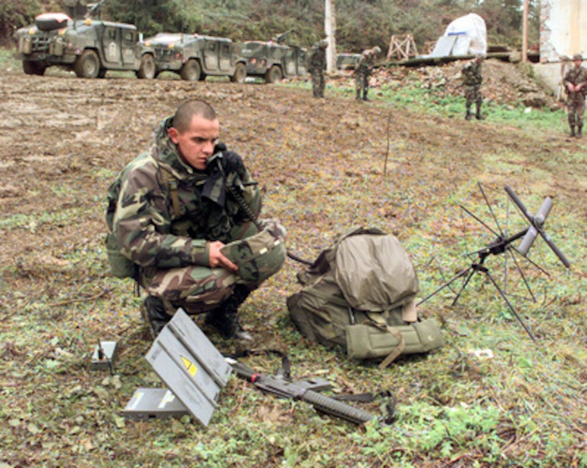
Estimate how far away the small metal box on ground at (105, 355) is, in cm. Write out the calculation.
Edge pixels: (103, 340), (103, 369)
True size ≈ 14.1 cm
Apparent size = 369 − 340 = 29 px
Focal length ≈ 640 px
Distance = focal length × true size / apparent size = 640 × 14.1 / 29 = 311.2 cm
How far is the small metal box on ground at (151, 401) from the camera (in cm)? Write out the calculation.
Edge pixels: (122, 410), (187, 410)
True size ≈ 27.4 cm
Apparent size = 187 − 122 = 65 px
Distance = focal length × true size / apparent size = 640 × 27.4 / 65 = 269.8 cm
